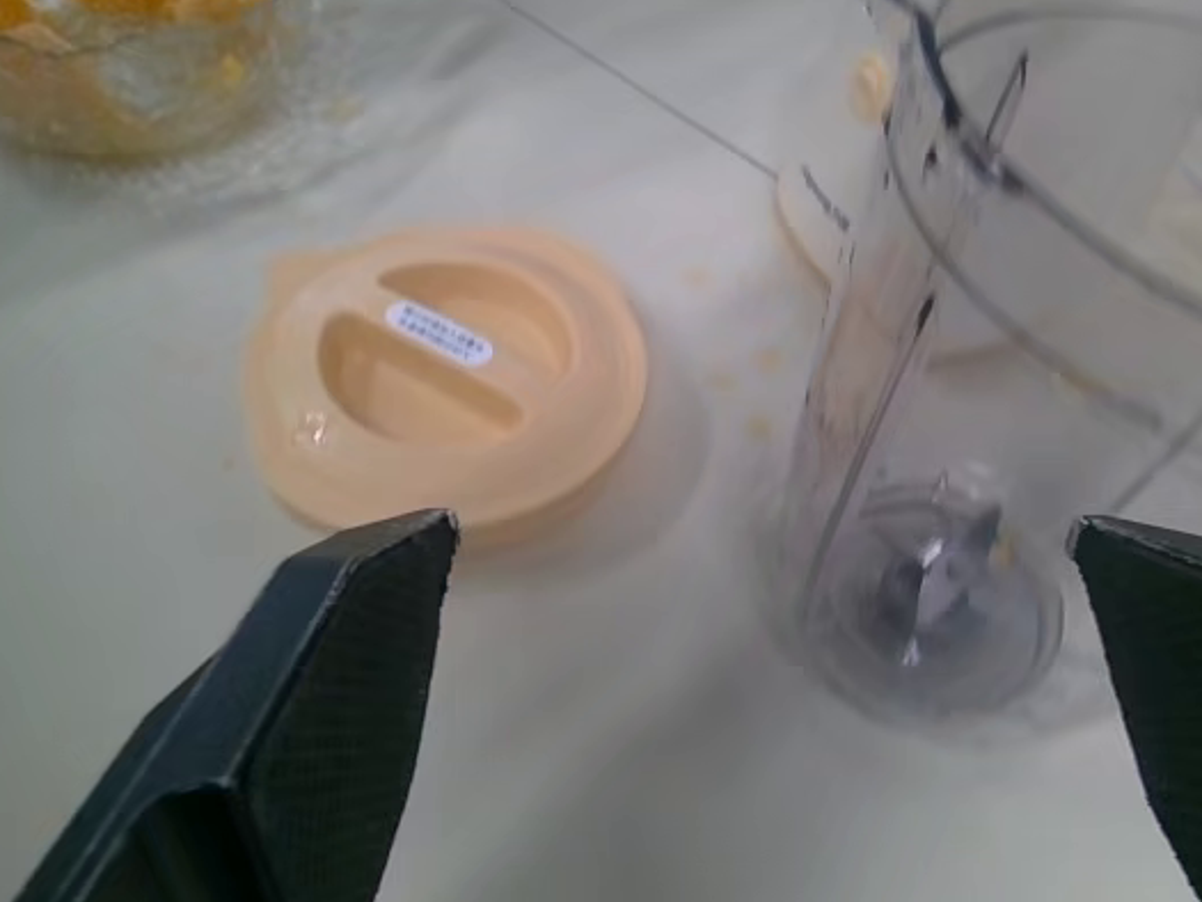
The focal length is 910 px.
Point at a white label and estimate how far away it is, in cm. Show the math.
Pixel: (415, 321)
Opposite edges: (391, 307), (487, 359)
Size in the image = √((487 − 391)² + (359 − 307)²) = 109 px
Physical size ≈ 3.7 cm
Distance = focal length × physical size / size in the image = 910 × 3.7 / 109 = 30.9 cm
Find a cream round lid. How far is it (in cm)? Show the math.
Pixel: (436, 367)
Opposite edges: (243, 386), (644, 386)
Size in the image = 644 − 243 = 401 px
Physical size ≈ 12.8 cm
Distance = focal length × physical size / size in the image = 910 × 12.8 / 401 = 29.0 cm
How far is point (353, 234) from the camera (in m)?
0.350
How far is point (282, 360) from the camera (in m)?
0.291
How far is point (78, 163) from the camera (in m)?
0.355
